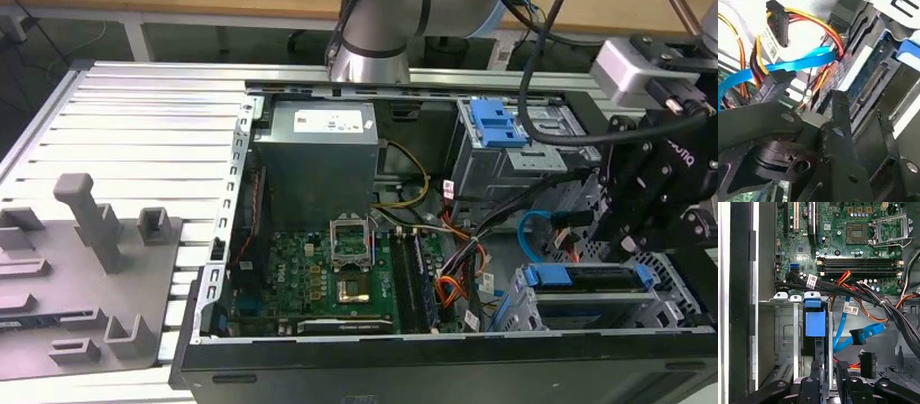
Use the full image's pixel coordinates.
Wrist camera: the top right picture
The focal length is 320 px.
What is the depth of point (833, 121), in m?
0.122
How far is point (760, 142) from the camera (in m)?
0.099
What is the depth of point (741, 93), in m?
0.276
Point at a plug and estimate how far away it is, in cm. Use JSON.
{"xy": [777, 26], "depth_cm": 18.3}
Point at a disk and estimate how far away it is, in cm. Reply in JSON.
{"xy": [877, 67], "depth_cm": 17.0}
